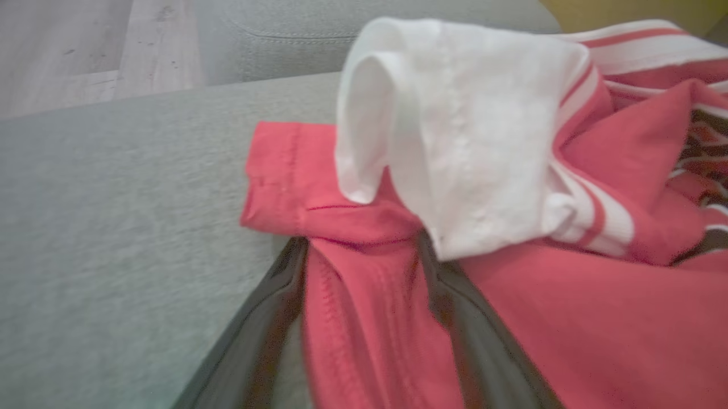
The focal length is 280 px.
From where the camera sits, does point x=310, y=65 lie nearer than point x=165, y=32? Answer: yep
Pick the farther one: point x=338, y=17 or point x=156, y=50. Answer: point x=156, y=50
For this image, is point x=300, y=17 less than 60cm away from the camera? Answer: yep
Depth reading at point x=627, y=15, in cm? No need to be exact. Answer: 43
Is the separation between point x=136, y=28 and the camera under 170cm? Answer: yep
